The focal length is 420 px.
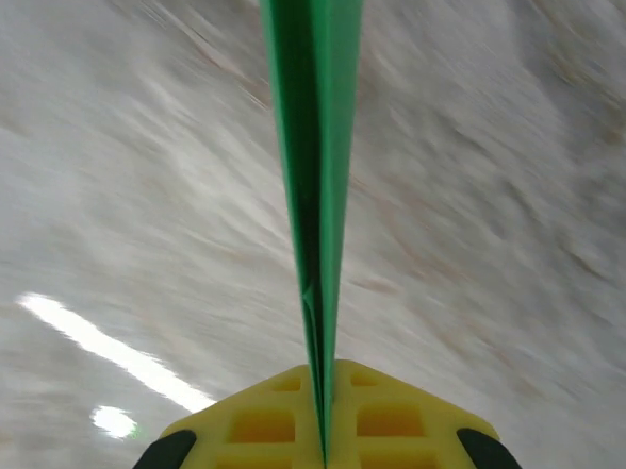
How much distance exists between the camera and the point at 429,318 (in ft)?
0.768

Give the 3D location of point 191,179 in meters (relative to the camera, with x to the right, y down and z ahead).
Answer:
(-0.069, -0.031, 0.237)

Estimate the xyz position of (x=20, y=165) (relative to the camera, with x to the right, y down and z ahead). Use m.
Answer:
(-0.166, -0.039, 0.236)

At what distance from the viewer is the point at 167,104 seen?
0.238 meters

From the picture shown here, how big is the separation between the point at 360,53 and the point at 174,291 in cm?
17.4

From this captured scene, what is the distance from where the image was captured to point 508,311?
235 millimetres

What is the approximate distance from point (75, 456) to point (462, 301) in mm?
230

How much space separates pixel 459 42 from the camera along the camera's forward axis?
24.2cm

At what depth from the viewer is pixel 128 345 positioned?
23.2cm

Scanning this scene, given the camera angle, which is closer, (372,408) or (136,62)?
(372,408)

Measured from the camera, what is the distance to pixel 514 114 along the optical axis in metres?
0.240

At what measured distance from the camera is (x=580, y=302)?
235 mm

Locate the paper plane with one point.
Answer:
(314, 163)

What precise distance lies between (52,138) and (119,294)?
9.7 centimetres

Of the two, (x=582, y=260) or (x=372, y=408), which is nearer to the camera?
(x=372, y=408)

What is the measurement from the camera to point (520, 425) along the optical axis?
0.231 meters

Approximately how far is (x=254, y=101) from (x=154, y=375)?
0.539 ft
